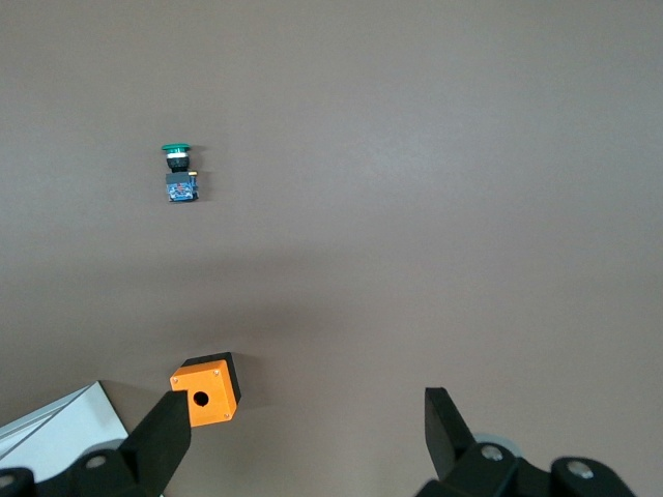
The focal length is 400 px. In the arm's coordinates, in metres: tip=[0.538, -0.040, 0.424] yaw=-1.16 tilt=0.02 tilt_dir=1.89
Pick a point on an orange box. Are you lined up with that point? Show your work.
Orange box: pixel (208, 377)
Going straight down, the gripper lands at: (330, 257)
Offset right in the picture ≈ -0.169 m
Offset up in the picture ≈ -0.160 m
Picture right, in the arm's axes = (cos(yaw), sin(yaw)) = (cos(-1.16), sin(-1.16)) = (0.399, -0.917)
Picture up, in the arm's axes = (-sin(yaw), cos(yaw)) = (0.917, 0.399)
Move = offset right × picture right + offset up × picture up = -0.169 × (0.399, -0.917) + (-0.160) × (0.917, 0.399) = (-0.214, 0.091) m
New position = tip + move = (0.538, -0.040) + (-0.214, 0.091) = (0.324, 0.051) m
Length of the move = √((-0.214)² + 0.091²) = 0.233 m
Lined up (within 0.02 m)? 0.233 ≥ 0.02, so no
